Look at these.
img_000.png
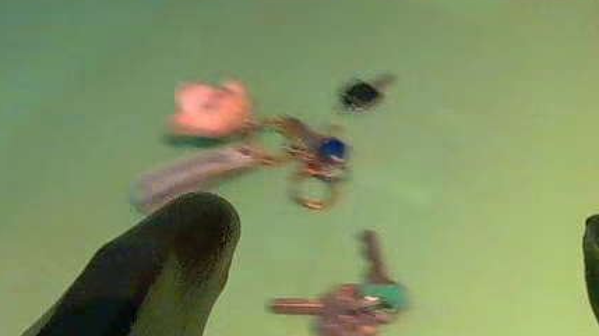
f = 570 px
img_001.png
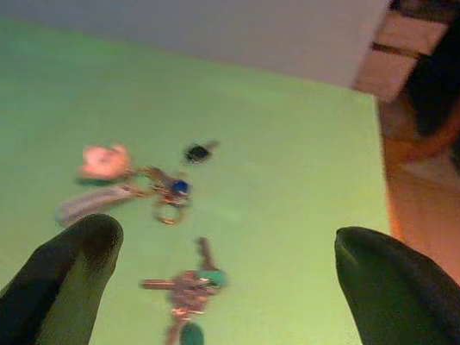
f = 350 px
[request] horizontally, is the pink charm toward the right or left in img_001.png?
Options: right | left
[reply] left
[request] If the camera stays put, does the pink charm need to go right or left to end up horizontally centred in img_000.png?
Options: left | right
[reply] right
